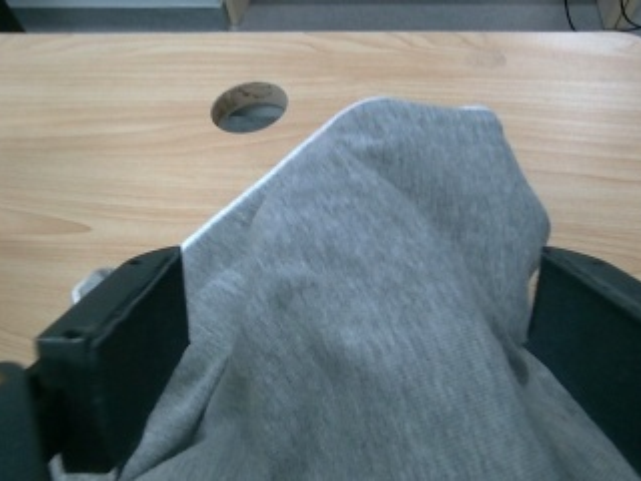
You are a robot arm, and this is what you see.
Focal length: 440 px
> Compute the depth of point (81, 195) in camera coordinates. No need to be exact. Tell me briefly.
Roughly 249 mm.
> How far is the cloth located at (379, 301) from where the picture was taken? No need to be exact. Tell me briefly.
Estimated at 90 mm.
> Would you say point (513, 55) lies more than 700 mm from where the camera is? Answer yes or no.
No.
